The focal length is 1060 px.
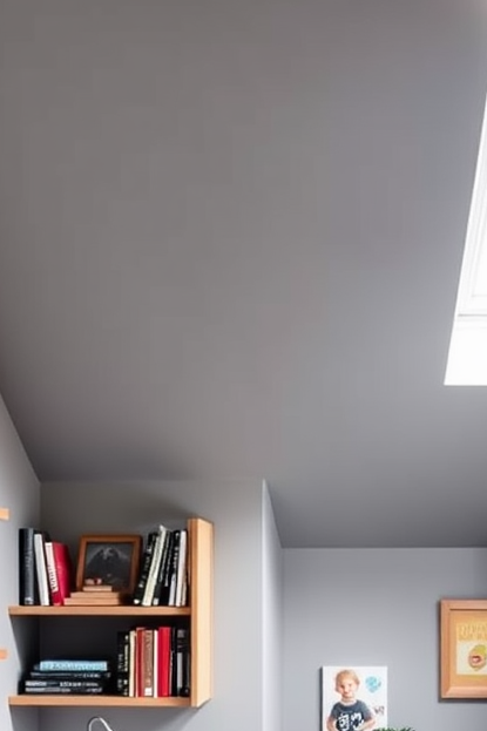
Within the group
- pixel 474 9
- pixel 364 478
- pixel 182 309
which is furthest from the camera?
pixel 364 478

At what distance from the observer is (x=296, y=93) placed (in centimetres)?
252

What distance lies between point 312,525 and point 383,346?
3.80ft

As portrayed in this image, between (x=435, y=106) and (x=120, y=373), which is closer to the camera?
(x=435, y=106)

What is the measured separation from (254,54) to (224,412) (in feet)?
3.99

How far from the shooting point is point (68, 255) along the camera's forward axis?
293 centimetres

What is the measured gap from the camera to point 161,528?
337cm

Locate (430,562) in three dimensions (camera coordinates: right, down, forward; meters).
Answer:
(0.76, 0.80, 4.22)

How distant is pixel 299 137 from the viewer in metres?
2.59

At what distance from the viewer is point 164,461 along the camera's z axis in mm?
3544

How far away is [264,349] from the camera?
10.3ft

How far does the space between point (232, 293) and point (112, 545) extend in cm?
101

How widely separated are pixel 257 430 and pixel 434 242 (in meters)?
0.94

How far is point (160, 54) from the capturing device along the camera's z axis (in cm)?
249

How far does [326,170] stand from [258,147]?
171mm

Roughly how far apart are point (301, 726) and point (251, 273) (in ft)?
6.98

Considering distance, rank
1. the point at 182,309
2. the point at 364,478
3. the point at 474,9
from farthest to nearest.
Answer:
the point at 364,478
the point at 182,309
the point at 474,9

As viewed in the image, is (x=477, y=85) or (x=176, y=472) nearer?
(x=477, y=85)

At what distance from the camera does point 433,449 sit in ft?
11.6

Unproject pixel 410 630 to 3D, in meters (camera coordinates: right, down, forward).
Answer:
(0.67, 1.07, 4.19)

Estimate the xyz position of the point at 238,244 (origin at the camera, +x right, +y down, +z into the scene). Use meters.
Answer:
(-0.01, -0.30, 2.85)

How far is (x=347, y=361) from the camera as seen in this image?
3.19 m

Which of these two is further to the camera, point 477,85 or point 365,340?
point 365,340
